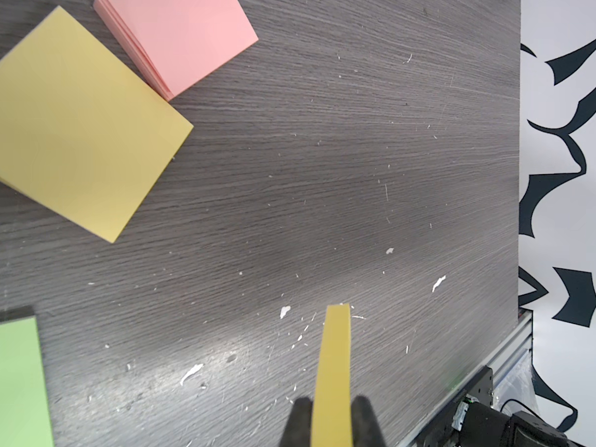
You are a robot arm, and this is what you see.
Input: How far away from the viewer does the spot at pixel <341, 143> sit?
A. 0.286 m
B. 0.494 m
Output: A
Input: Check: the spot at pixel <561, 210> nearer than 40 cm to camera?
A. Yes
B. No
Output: B
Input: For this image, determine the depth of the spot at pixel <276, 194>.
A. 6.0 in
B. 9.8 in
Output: B
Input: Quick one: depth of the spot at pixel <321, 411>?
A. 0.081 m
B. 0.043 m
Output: A
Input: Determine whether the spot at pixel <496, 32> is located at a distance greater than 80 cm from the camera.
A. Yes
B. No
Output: B
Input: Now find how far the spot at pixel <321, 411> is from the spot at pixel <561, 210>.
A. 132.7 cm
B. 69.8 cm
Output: B
